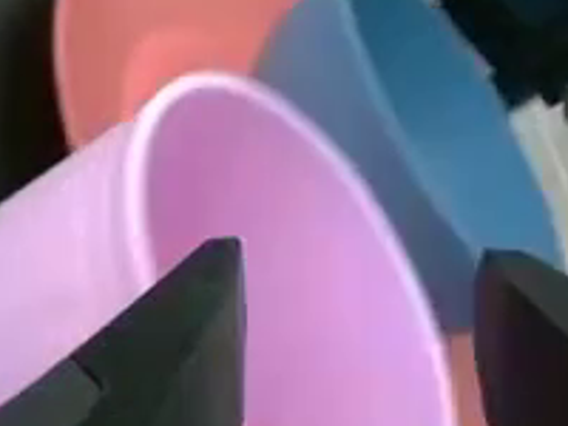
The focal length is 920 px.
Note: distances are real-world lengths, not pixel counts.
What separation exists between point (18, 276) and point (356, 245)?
0.248 ft

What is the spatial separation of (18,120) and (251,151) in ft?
0.303

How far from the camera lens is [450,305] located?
0.272m

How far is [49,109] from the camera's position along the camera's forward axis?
26.0 centimetres

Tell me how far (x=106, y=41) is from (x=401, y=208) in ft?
0.348

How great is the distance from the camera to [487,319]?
0.331ft

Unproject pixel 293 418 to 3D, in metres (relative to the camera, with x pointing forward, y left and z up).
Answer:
(0.181, -0.002, -0.039)

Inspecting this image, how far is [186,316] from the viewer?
8.4cm

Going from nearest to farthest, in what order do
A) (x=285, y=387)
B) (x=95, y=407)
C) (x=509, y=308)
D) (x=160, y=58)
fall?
(x=95, y=407) → (x=509, y=308) → (x=285, y=387) → (x=160, y=58)

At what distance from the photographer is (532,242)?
0.363 metres

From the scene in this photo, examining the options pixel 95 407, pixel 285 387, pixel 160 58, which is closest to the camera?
pixel 95 407

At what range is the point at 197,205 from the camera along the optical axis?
185 millimetres

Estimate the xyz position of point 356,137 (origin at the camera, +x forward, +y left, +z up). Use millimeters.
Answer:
(267, -21, 22)

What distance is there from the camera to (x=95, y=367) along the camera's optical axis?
7.4 centimetres

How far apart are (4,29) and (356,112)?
0.338 feet

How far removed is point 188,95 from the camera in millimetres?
156

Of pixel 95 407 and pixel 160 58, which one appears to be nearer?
pixel 95 407

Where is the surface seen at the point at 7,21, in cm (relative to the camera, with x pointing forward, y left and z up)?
(25.9, 7.9, 5.5)

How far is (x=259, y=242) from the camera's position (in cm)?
19.2

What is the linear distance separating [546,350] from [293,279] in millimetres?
110

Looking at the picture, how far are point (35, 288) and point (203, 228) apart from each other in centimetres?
5.9

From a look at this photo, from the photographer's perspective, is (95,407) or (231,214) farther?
(231,214)
